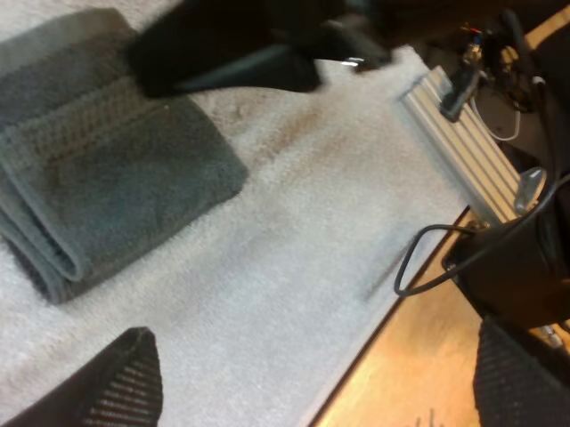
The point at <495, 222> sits 51.9 cm from the camera.
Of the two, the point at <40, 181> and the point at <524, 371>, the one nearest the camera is the point at <524, 371>.
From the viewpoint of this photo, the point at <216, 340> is 33.3 cm away.
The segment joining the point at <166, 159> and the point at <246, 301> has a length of 10.5 cm.
